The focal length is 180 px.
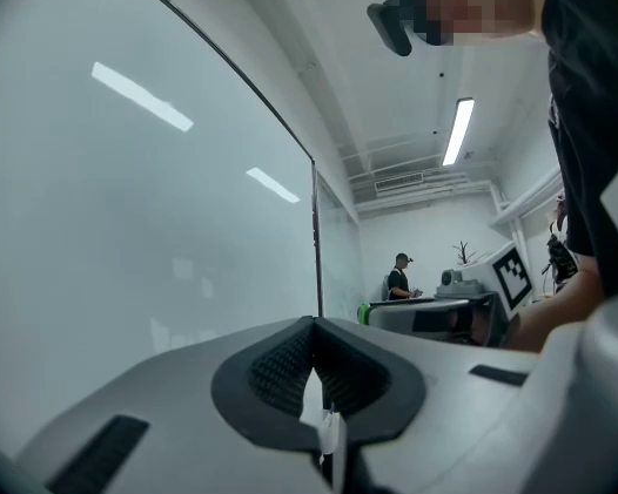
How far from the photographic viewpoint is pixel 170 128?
0.172 metres

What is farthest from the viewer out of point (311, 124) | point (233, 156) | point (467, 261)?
point (467, 261)

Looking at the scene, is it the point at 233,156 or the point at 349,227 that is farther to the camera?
the point at 349,227

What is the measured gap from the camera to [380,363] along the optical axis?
0.063 meters

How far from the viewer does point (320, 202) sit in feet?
5.594

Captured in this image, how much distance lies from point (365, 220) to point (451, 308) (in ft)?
12.702

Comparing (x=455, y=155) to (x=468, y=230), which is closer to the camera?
(x=455, y=155)

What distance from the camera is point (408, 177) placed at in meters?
2.851

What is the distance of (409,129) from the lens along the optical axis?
2207 millimetres

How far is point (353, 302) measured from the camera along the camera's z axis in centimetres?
250.1

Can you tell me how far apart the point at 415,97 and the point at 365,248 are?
9.286 ft

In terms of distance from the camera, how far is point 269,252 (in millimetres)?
351

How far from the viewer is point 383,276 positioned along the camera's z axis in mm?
3381

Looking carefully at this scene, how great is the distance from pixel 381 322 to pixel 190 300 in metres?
0.221

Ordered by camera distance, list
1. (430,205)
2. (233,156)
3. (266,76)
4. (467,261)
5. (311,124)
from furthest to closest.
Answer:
(430,205) → (467,261) → (311,124) → (266,76) → (233,156)

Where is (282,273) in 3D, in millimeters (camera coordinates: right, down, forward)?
(-57, 59, 382)

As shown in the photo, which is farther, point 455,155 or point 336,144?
point 336,144

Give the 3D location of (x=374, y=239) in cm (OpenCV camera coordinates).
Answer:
(138.1, -13.7, 361.8)

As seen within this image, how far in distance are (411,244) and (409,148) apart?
73.34 inches

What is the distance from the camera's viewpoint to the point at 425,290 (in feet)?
9.838

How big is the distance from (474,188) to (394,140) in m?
1.928

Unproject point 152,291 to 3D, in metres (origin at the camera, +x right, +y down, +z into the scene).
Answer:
(-0.171, 0.052, 0.157)

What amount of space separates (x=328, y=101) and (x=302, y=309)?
2.561 m
